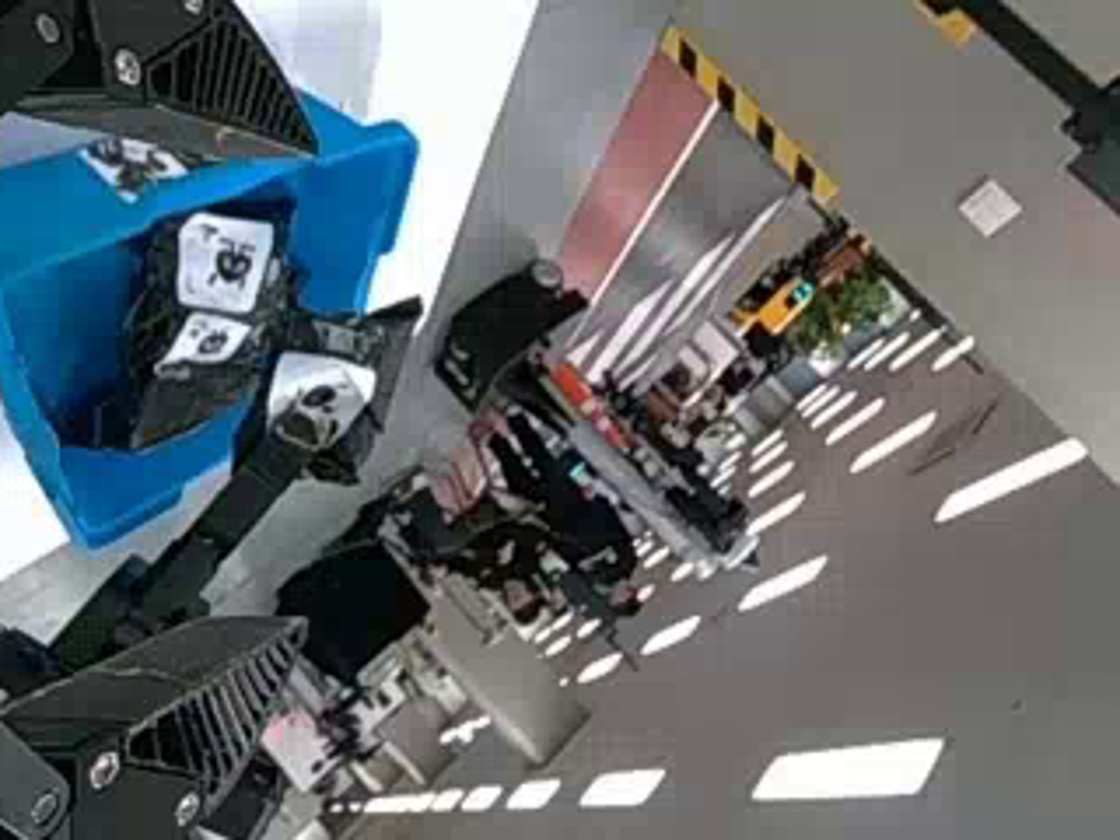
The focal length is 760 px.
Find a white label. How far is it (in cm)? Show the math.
Pixel: (225, 243)
Edges: (216, 310), (229, 217)
Apparent span = √((229 - 216)² + (310 - 217)²) = 94 px
True span ≈ 5.5 cm
Depth = focal length · true span / apparent span = 760 · 5.5 / 94 = 44.5 cm
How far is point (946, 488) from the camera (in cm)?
526.9
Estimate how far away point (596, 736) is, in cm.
631.5
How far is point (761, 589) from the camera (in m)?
6.299
